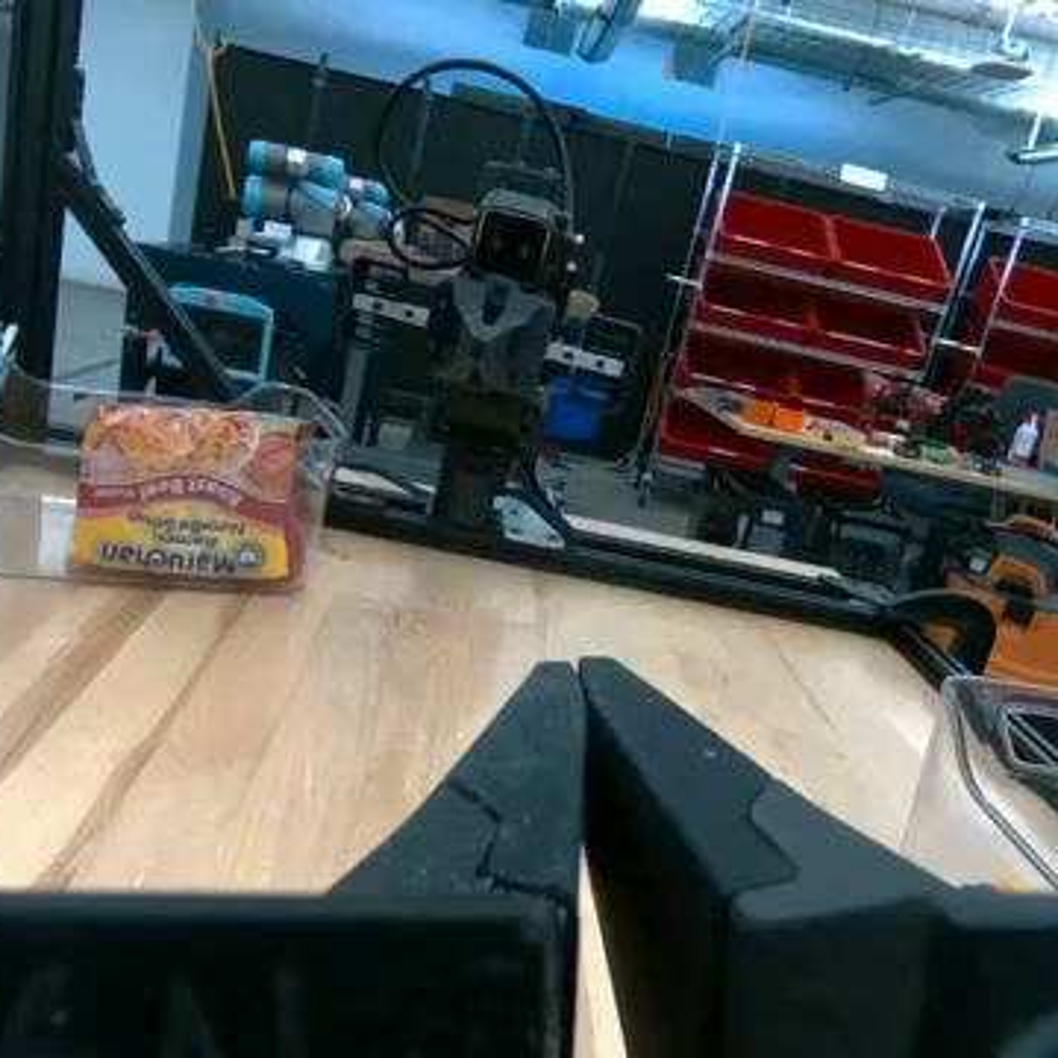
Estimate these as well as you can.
Input: Teleop here, how wide is the orange Maruchan noodle packet so I can set the jaws in inches? Tell me briefly.
Output: About 4.7 in.
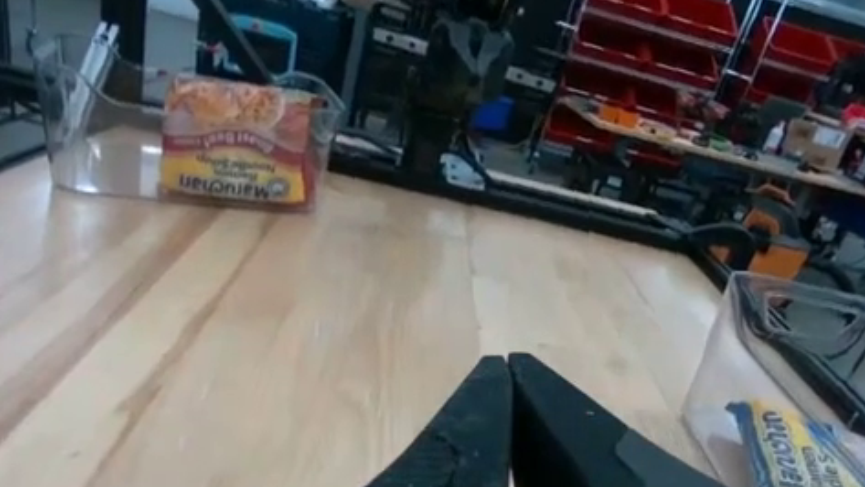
Input: Teleop here, how wide is the packet located at 242,154 so I can set the jaws in inches? Tell me briefly.
Output: About 5.2 in.
